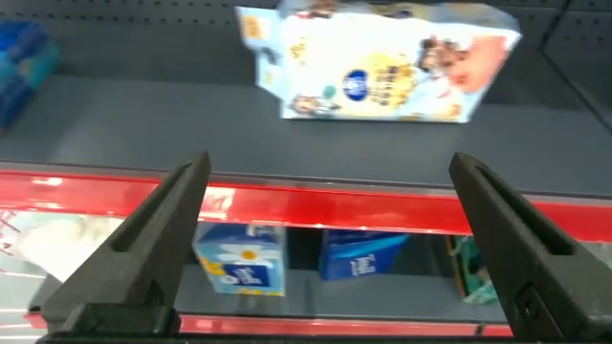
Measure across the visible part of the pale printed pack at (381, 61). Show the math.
True span ≈ 24.5 cm
Edge pixels: (256, 59), (503, 63)
Span in pixels = √((503 - 256)² + (63 - 59)²) = 247 px
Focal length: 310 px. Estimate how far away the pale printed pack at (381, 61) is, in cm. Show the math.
Depth = focal length × true span / span in pixels = 310 × 24.5 / 247 = 30.7 cm
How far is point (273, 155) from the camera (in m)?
0.306
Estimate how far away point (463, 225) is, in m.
0.291
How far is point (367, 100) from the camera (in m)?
0.313
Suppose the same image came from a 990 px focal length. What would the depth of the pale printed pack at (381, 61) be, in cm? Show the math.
Depth = focal length × true span / span in pixels = 990 × 24.5 / 247 = 98.2 cm
